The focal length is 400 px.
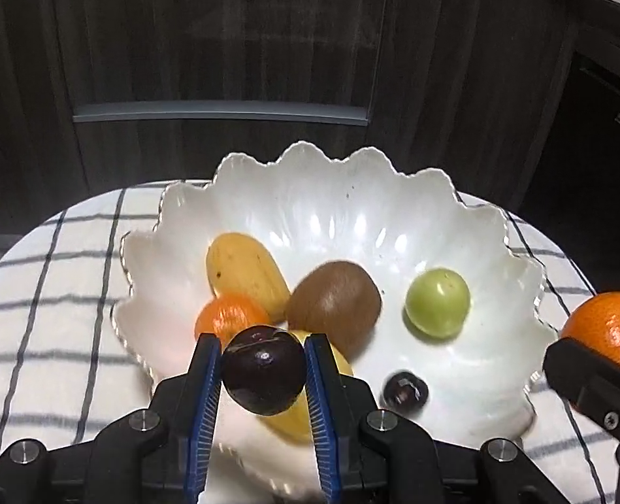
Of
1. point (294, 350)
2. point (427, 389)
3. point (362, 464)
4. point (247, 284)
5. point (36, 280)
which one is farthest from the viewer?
point (36, 280)

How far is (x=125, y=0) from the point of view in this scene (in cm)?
54.0

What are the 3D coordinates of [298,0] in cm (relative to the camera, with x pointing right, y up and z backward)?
(-0.9, 42.1, -58.2)

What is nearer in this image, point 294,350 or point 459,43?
point 294,350

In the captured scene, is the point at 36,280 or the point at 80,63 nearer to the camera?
the point at 36,280

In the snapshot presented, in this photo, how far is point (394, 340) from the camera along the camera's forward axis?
28.2 cm

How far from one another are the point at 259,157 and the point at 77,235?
497mm

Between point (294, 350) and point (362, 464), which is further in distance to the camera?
point (294, 350)

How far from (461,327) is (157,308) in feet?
0.719

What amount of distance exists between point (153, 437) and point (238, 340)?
2.02 inches

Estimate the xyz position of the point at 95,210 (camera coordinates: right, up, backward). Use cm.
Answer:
(-21.6, 4.1, -36.3)

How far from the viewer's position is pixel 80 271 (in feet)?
0.992

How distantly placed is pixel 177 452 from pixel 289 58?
0.700 m

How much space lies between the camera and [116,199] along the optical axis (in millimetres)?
379

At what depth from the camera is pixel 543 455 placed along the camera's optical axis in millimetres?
223

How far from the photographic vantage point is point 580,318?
11.6cm

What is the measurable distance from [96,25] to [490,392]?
771 mm

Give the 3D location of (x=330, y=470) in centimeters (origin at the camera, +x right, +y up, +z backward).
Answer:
(0.5, -4.4, -7.3)

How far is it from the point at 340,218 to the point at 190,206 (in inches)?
5.26

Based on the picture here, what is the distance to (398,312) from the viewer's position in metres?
0.300

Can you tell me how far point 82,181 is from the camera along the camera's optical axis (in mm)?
778

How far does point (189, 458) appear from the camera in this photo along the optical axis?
0.070m

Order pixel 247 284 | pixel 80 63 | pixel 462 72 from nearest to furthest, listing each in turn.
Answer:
pixel 247 284 < pixel 80 63 < pixel 462 72
